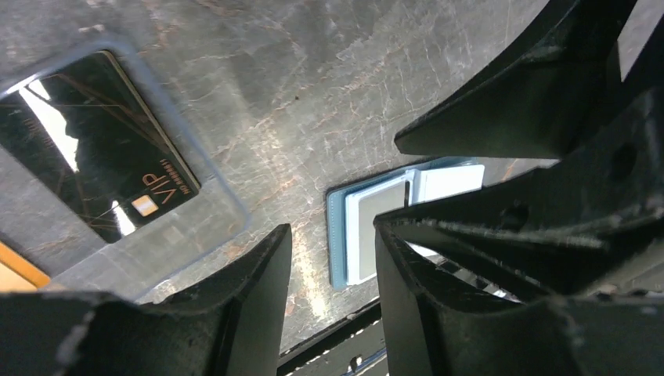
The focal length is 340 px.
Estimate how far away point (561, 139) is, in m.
0.143
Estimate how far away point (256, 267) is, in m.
0.094
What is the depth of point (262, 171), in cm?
22.6
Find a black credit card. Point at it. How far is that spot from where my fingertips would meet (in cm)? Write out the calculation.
Where the fingertips would meet: at (332, 231), depth ≈ 14.9 cm
Black credit card: at (81, 132), depth ≈ 16.3 cm
Forward = object depth - fingertip depth = 16.3 - 14.9 = 1.4 cm
Right of the fingertips ≈ -12.2 cm
Down from the fingertips ≈ -4.6 cm
Distance = √(forward² + right² + down²) = √(1.4² + (-12.2)² + (-4.6)²) = 13.1 cm
